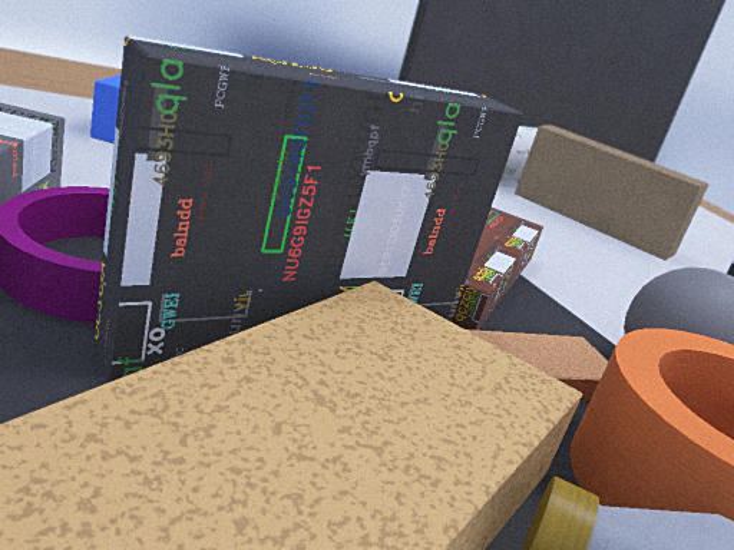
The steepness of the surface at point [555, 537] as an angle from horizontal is 56 deg.
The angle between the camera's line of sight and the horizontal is 24 deg.
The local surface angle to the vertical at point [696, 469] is 0 deg.
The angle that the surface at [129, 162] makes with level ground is 89 deg.
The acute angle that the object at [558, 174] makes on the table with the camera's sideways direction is 40 deg.
